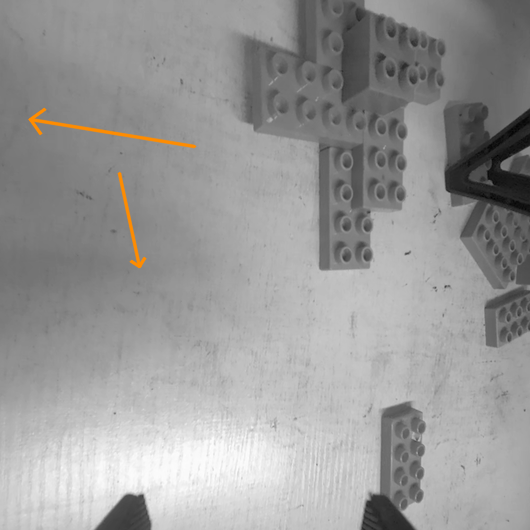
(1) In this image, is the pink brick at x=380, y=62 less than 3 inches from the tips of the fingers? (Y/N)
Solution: N
